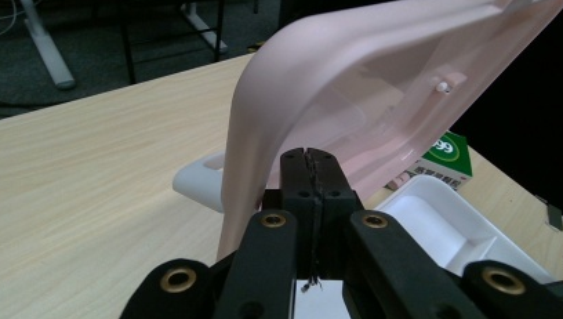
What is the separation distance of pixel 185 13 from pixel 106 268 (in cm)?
174.0

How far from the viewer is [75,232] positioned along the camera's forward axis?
0.297 meters

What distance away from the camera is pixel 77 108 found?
0.392 metres

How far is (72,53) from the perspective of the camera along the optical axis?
132.8 centimetres

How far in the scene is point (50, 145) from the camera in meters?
0.349

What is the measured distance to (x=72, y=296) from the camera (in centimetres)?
26.4

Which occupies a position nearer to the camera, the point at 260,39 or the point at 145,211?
the point at 145,211

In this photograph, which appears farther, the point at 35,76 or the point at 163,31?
the point at 163,31

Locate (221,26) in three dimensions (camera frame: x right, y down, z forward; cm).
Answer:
(-27.3, -60.2, 135.5)

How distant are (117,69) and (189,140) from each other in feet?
3.862

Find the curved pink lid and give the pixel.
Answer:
(374,83)

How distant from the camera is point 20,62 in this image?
4.013 ft

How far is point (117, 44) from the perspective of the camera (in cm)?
143.4

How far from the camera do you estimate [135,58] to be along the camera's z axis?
4.622ft

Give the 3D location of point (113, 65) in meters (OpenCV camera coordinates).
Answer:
(-0.759, -0.425, 1.343)

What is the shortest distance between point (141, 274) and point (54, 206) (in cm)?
12.0

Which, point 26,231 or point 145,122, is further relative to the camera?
point 145,122

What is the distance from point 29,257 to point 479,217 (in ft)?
1.333
